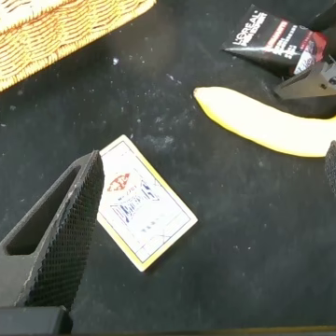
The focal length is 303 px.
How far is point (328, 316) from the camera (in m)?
0.262
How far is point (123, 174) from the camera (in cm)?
24.6
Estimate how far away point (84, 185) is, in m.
0.098
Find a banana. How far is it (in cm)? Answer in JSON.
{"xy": [280, 121], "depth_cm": 27.8}
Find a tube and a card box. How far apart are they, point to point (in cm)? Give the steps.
Tube: at (271, 42), depth ≈ 30.9 cm
Card box: at (145, 214), depth ≈ 24.1 cm
Gap across the image ≈ 20.4 cm
Depth gap = 30.9 − 24.1 = 6.8 cm
Straight-line distance = √(gap across the image² + depth gap²) = √(20.4² + 6.8²) = 21.5 cm
